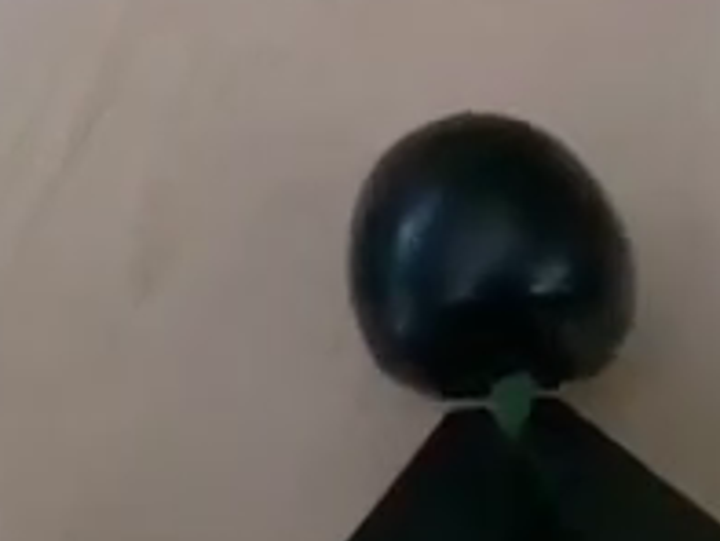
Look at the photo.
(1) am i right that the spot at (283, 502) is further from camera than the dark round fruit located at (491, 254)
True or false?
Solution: True.
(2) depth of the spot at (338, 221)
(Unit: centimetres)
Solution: About 11.7 cm.
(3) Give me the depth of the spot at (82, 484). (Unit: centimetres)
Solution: About 11.6 cm.
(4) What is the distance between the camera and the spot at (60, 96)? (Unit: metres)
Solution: About 0.122 m.
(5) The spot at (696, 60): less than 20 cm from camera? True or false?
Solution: True.
